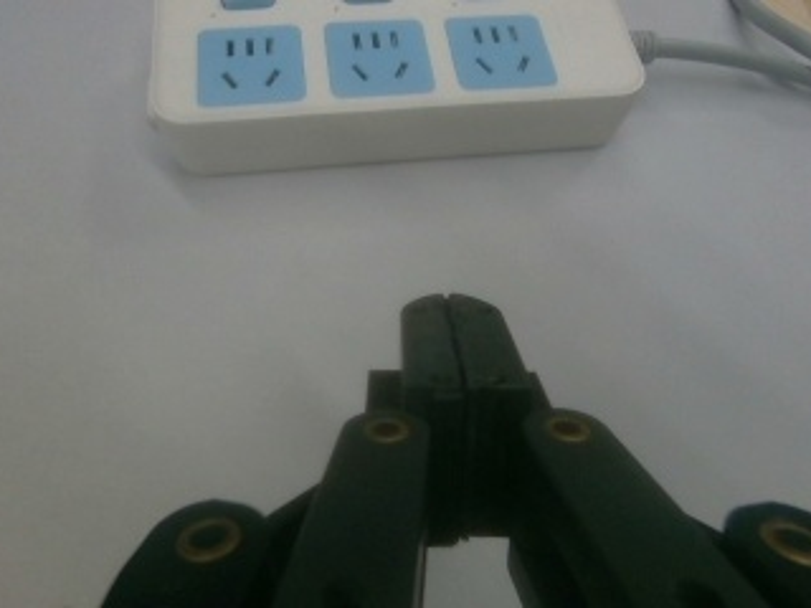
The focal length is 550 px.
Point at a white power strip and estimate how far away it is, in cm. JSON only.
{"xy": [302, 82], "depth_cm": 17.8}
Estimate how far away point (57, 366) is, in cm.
16.7
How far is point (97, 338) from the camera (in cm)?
17.1
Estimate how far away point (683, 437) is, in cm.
17.1
